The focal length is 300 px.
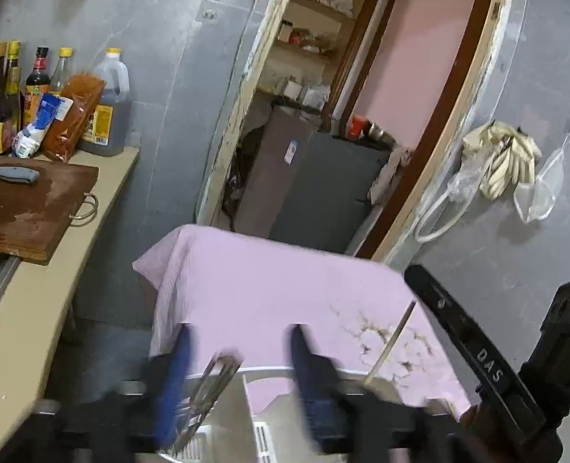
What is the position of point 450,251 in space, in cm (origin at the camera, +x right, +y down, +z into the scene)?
(62.3, 6.2, 98.2)

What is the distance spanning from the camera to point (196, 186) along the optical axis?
794 mm

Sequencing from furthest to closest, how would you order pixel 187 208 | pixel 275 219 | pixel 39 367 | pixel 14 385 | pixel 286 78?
1. pixel 286 78
2. pixel 275 219
3. pixel 187 208
4. pixel 39 367
5. pixel 14 385

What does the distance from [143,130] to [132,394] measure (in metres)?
0.735

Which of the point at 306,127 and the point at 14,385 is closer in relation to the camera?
the point at 14,385

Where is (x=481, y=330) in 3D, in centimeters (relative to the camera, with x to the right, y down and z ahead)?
(10.9, 4.9, 12.9)

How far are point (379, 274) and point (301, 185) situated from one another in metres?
0.741

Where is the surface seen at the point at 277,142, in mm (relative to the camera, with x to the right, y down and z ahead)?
(-31, -439, 1425)

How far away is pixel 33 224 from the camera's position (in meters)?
0.290

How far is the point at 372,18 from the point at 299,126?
1.226 metres

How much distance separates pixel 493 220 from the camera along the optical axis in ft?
2.725

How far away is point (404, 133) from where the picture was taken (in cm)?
137.0

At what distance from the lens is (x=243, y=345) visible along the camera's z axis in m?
0.334

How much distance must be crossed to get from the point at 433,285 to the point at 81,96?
682 millimetres

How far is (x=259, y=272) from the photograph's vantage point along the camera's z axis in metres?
0.454

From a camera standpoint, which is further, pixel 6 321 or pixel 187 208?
pixel 187 208

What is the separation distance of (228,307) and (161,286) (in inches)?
4.51

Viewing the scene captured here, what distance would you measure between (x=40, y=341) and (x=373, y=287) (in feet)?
1.817

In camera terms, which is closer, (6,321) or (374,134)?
(6,321)

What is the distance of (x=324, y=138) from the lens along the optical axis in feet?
3.897

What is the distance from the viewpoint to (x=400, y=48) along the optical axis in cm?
142.5

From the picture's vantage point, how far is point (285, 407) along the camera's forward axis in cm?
22.5

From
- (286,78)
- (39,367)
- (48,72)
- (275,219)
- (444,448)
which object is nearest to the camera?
(444,448)
